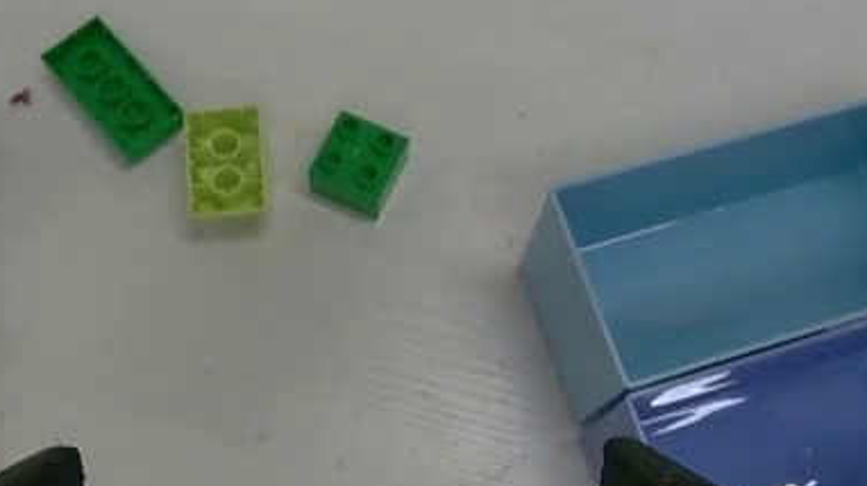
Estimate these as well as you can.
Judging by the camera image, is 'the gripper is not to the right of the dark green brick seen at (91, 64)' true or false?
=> false
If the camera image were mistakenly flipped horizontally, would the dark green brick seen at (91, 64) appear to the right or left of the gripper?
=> right
